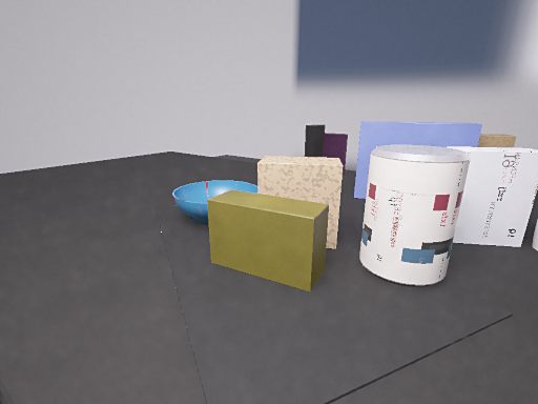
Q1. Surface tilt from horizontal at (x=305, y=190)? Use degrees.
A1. 90

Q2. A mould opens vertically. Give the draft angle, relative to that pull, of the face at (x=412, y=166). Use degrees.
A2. 1

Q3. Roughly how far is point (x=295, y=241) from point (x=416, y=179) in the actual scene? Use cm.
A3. 10.1

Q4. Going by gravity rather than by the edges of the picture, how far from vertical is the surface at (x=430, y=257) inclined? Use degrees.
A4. 0

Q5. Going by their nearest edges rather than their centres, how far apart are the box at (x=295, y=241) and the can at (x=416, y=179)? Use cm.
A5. 3.6

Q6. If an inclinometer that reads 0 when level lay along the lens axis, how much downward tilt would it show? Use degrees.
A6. 18

